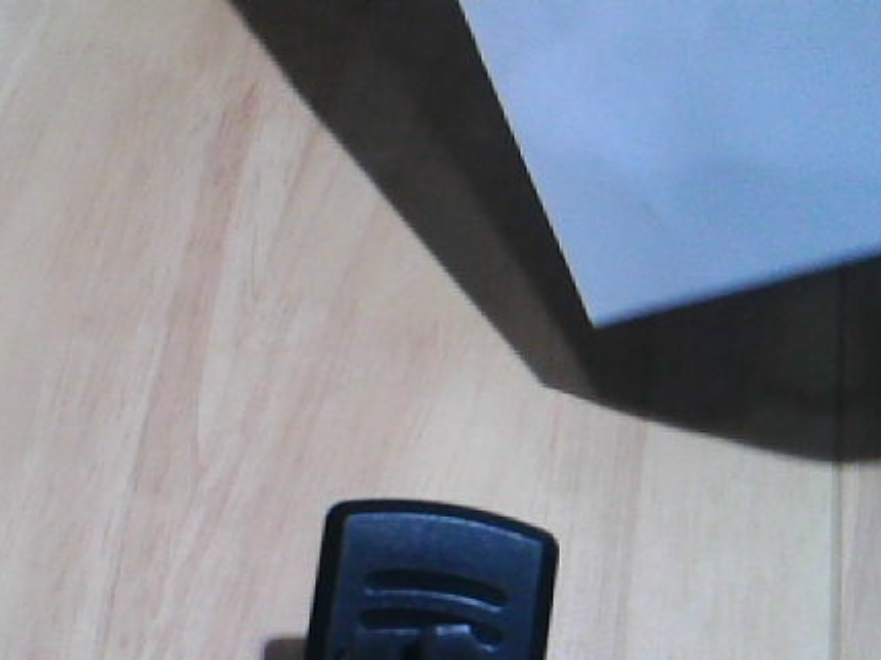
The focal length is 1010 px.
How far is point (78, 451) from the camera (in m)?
0.225
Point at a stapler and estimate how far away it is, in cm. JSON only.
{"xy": [437, 585], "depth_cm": 12.5}
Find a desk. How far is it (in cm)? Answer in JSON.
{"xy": [87, 410], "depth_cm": 22.9}
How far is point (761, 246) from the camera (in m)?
0.198
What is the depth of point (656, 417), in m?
0.239
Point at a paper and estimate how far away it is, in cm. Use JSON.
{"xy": [761, 144], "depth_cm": 18.4}
